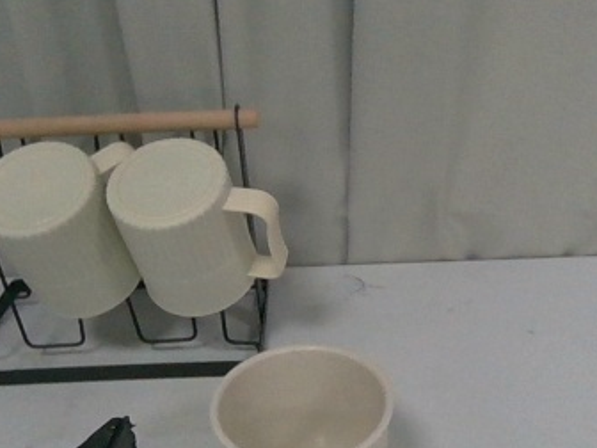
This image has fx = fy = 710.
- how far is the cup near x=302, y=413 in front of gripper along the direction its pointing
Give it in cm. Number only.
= 24.4
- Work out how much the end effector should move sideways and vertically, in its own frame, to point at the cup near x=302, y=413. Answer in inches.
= 1.1 to the left / 8.6 down
